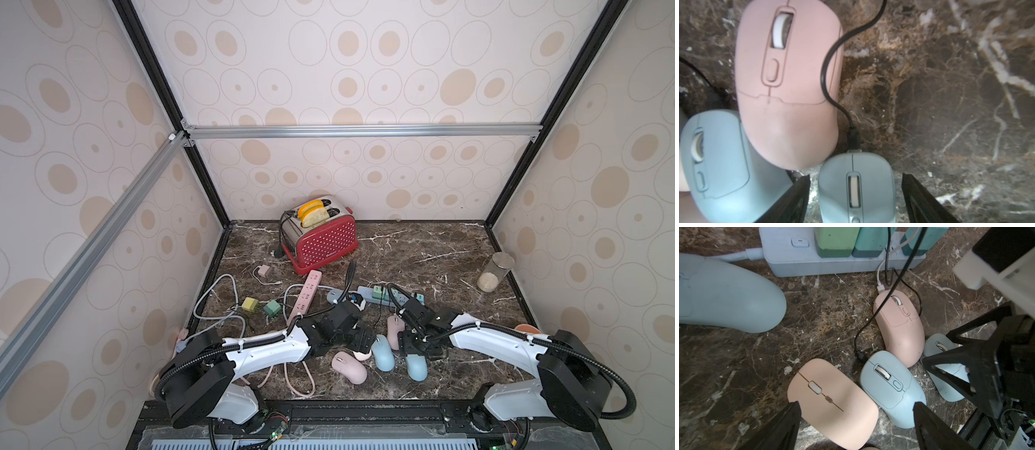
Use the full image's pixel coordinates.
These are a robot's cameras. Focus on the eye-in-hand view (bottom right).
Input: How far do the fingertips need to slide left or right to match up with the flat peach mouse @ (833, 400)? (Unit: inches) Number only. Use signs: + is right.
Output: -0.9
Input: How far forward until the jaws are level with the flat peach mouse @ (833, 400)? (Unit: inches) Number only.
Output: 1.0
